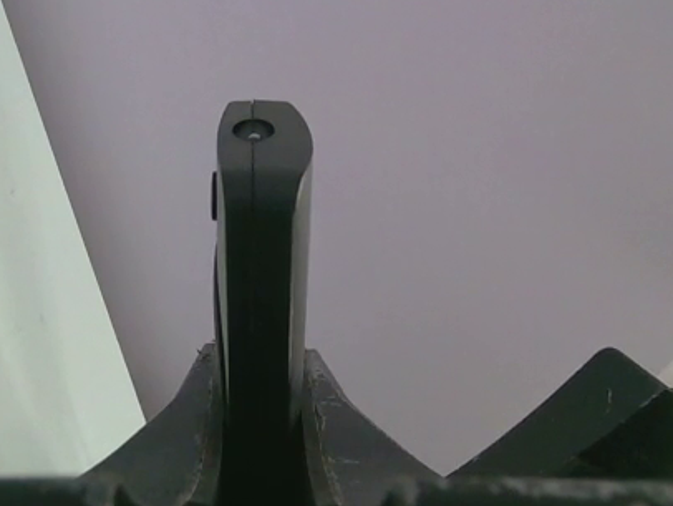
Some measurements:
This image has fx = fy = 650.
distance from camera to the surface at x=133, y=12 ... 73.6 centimeters
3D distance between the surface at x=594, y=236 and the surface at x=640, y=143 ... 11.8 centimeters
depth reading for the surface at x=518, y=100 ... 77.1 centimeters
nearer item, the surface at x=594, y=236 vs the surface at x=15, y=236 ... The surface at x=15, y=236
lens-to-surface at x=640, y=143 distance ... 78.5 centimeters
